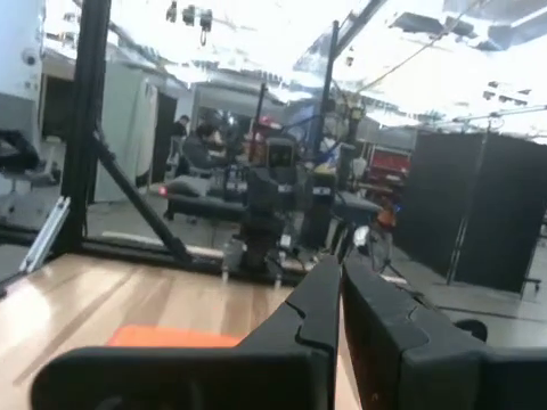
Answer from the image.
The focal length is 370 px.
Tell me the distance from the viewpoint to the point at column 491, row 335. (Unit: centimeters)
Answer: The point at column 491, row 335 sits about 289.5cm away.
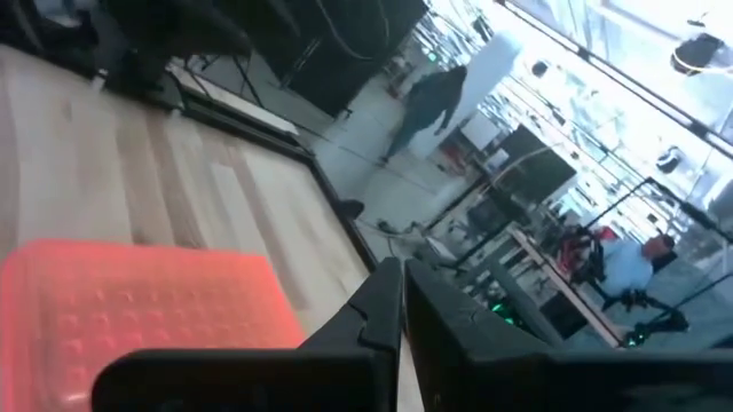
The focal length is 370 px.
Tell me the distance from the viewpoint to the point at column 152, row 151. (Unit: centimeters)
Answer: The point at column 152, row 151 sits about 49.2cm away.
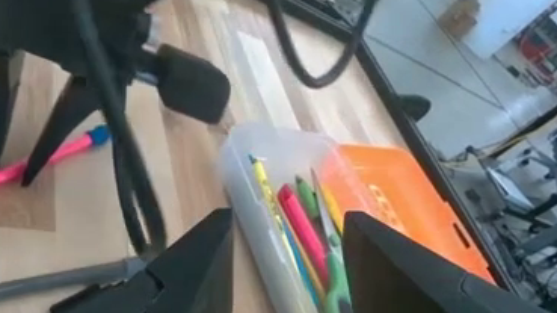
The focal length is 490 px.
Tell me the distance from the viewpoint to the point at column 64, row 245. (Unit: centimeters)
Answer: The point at column 64, row 245 sits about 26.3cm away.
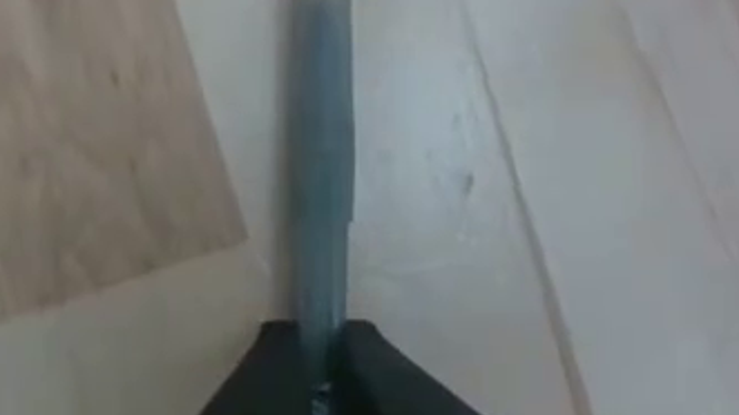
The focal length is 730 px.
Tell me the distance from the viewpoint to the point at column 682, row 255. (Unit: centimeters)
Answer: The point at column 682, row 255 sits about 9.3cm away.
